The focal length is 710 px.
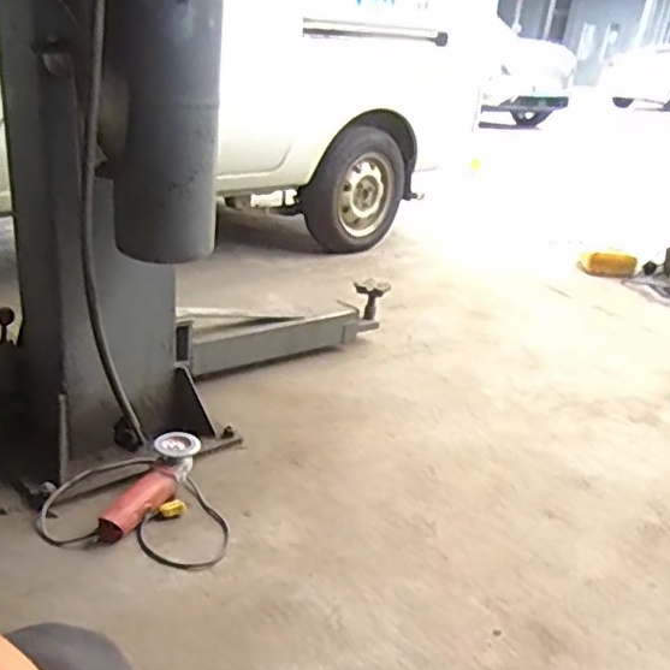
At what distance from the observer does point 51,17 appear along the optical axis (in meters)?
1.086

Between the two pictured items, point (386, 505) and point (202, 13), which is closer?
point (202, 13)

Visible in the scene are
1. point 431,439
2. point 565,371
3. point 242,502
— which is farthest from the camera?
point 565,371

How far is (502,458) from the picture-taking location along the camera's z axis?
165.1 cm

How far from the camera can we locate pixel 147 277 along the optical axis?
1338 mm

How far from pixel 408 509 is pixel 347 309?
2.928 ft

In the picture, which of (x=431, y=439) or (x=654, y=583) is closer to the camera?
(x=654, y=583)

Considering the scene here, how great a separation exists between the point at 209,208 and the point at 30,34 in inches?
14.83

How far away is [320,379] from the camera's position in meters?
1.922

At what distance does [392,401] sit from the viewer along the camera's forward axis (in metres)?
1.866

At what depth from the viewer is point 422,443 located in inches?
65.82

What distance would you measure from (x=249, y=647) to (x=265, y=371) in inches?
37.90

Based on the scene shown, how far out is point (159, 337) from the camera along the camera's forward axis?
1.497 meters

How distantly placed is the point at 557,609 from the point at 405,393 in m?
0.810

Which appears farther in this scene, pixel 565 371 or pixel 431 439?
pixel 565 371

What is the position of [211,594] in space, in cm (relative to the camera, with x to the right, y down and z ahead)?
(-19.9, 42.0, 109.3)

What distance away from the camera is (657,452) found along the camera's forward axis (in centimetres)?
177.9

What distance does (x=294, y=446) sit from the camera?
1567mm

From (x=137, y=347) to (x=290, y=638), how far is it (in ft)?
2.353

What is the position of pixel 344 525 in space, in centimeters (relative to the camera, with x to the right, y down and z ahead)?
(1.8, 36.0, 132.0)

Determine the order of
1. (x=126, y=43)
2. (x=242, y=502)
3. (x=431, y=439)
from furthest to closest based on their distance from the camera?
(x=431, y=439) > (x=242, y=502) > (x=126, y=43)

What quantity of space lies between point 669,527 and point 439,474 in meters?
0.452

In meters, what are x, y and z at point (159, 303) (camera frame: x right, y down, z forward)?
(-0.354, -0.062, 1.415)
